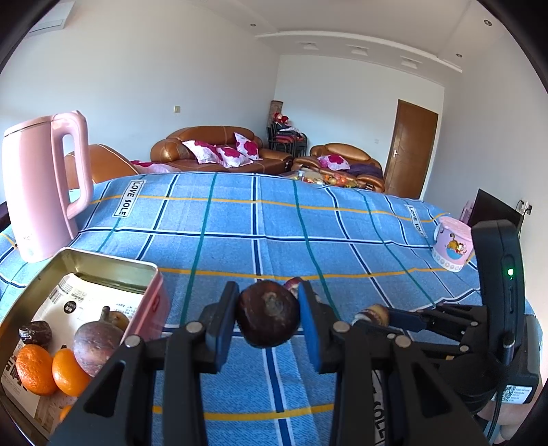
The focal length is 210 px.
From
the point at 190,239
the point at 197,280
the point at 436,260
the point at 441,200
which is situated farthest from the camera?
the point at 441,200

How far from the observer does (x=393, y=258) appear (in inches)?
12.17

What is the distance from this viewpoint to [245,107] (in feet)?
10.744

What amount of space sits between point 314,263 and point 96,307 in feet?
0.906

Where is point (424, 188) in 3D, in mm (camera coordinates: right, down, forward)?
(3188, -945, 3312)

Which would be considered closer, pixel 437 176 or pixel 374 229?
pixel 374 229

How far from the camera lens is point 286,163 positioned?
3316 mm

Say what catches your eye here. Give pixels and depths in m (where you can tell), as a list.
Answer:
- pink kettle (45, 185)
- pink cartoon-printed tub (452, 245)
- dark brown round fruit (268, 318): 0.097 m
- blue checked cloth (240, 226): 0.319 m
- purplish round fruit (94, 347)
- open pink tin (151, 274)

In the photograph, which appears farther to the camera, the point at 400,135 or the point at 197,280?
the point at 400,135

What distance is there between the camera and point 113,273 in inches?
6.93

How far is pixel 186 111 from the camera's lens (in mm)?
2314

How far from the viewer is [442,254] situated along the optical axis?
1.022ft

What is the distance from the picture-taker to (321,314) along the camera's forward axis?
0.288 feet

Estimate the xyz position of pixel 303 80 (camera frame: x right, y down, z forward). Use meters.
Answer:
(0.745, -3.258, 3.498)

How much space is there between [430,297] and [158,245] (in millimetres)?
395

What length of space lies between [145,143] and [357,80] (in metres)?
3.943

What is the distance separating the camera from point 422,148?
3.040 meters

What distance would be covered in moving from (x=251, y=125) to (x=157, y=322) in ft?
13.438
